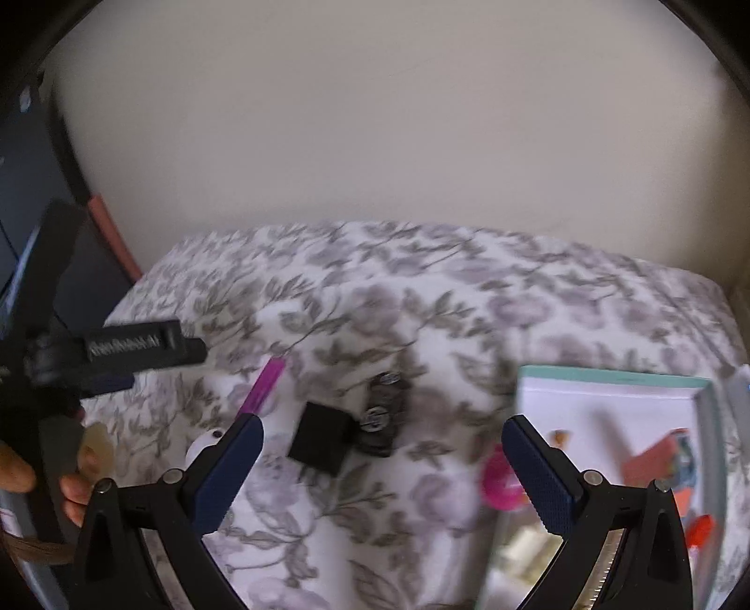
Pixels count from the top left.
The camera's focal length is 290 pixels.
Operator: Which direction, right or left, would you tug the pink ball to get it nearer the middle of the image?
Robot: Left.
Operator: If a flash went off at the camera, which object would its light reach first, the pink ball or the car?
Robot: The pink ball.
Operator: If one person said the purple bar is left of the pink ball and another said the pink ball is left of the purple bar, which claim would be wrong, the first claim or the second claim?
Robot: The second claim.
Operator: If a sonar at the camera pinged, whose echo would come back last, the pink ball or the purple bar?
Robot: The purple bar.
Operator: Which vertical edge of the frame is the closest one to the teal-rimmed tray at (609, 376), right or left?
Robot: Right.
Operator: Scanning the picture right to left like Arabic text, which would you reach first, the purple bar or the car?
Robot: The car.
